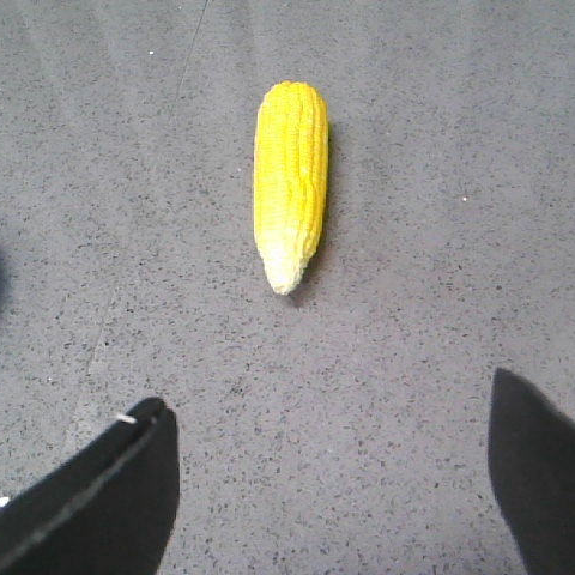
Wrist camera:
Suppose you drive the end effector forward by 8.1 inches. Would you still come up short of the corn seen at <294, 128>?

yes

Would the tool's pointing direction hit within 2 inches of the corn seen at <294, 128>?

yes

